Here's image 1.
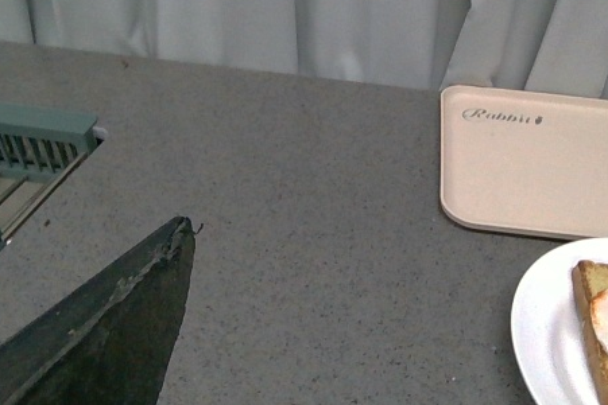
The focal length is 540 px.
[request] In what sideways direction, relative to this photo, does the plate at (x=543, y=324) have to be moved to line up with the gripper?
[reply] left
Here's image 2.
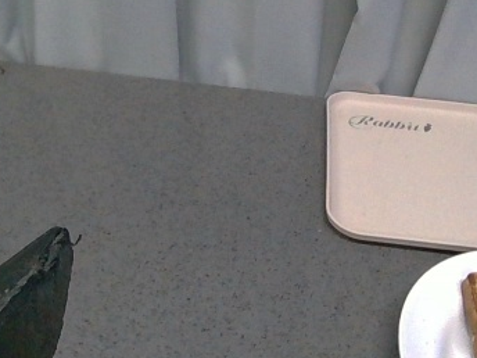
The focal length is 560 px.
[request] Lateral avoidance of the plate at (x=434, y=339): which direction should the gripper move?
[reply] left
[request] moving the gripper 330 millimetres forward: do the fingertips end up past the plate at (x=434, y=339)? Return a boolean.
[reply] true
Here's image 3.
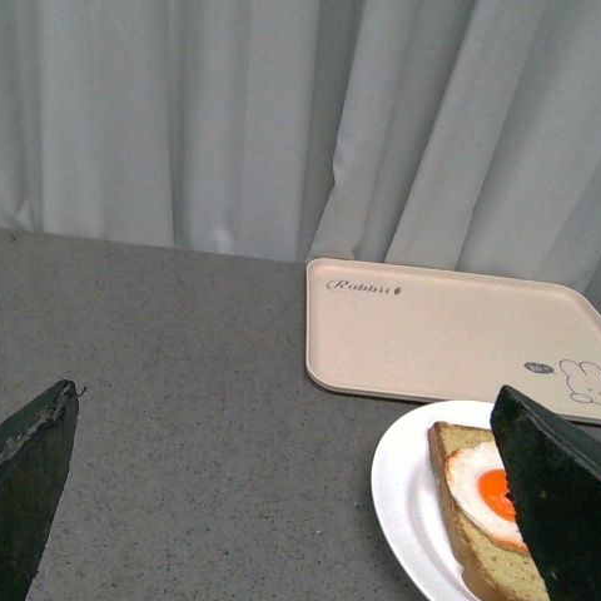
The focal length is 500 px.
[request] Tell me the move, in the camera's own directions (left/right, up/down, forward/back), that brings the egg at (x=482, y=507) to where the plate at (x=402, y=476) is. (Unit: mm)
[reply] 47 left; 12 up; 33 forward
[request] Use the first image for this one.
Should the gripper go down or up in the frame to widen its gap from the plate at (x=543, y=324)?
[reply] up
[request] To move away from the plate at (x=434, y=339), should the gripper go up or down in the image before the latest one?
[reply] up
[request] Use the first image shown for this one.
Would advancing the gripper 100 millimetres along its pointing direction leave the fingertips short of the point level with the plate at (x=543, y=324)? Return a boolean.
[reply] true
